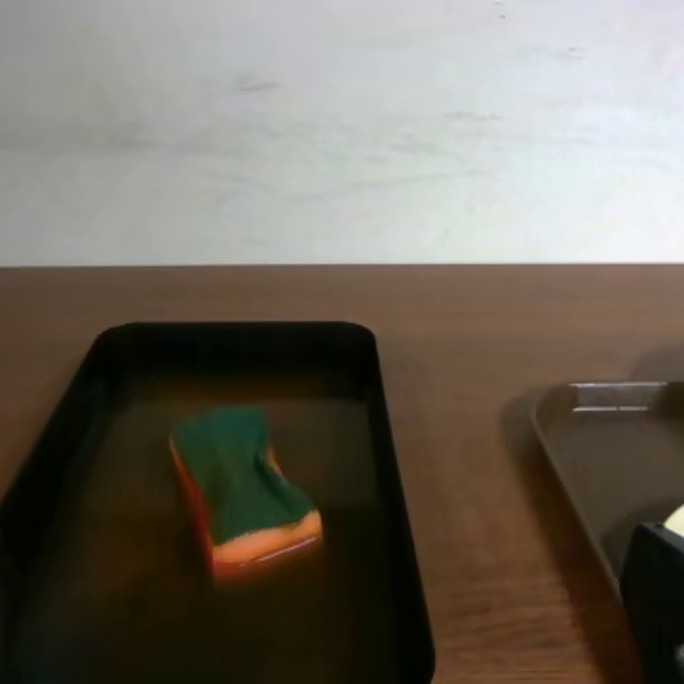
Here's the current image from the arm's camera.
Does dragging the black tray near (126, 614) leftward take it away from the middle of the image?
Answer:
yes
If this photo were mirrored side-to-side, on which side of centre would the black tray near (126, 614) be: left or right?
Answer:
right
